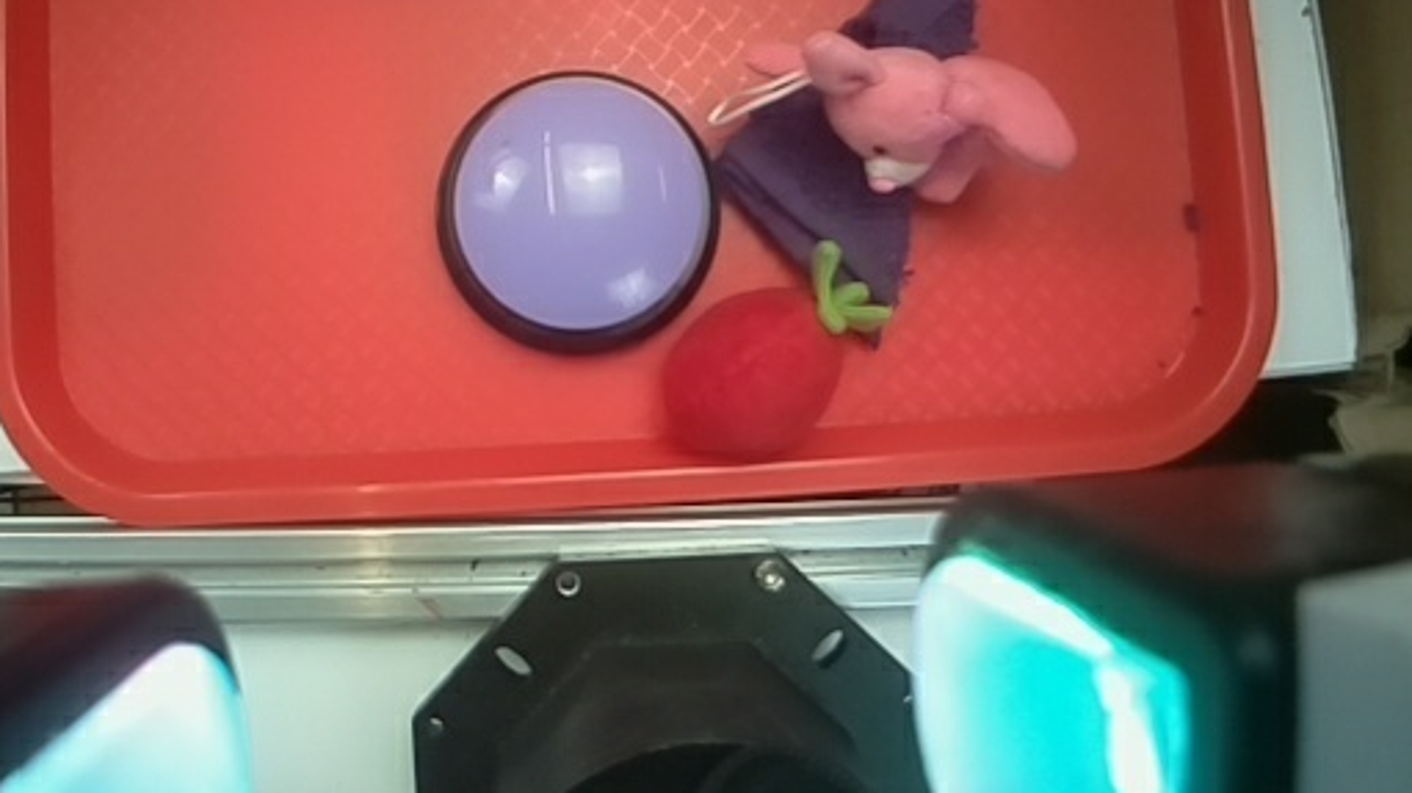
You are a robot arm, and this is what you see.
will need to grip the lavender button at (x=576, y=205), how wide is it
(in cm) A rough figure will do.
8
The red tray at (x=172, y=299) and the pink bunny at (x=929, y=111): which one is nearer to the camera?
pink bunny
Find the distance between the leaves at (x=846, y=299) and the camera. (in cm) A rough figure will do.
26
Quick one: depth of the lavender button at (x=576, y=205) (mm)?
256
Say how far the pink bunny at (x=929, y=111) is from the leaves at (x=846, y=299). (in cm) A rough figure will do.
6
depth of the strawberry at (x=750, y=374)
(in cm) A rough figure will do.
25
